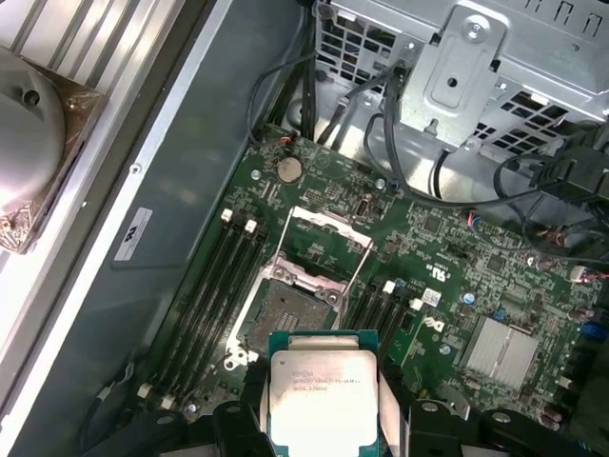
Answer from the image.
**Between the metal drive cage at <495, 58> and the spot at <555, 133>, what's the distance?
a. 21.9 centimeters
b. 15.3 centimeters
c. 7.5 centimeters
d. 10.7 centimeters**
c

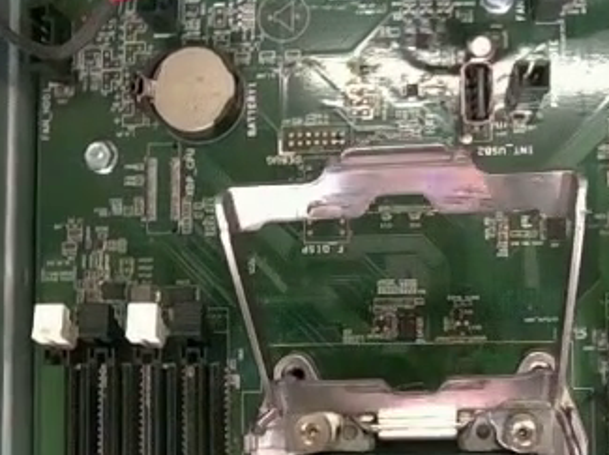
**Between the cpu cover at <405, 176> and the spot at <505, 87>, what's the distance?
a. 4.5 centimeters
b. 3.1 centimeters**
b

